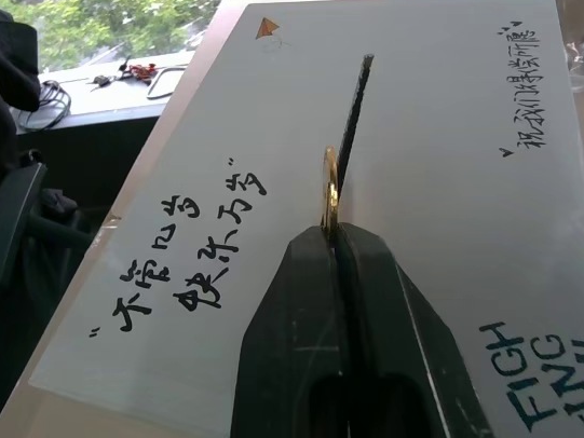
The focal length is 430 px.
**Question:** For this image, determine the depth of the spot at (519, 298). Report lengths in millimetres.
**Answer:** 93 mm

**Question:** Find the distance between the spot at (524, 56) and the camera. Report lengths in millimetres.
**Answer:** 147 mm

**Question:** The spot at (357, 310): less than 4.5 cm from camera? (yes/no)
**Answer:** no

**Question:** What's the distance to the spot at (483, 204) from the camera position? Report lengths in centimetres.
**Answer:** 11.0 cm

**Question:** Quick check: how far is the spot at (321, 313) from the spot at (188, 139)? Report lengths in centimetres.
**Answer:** 9.5 cm

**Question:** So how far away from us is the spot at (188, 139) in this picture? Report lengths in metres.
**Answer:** 0.141 m

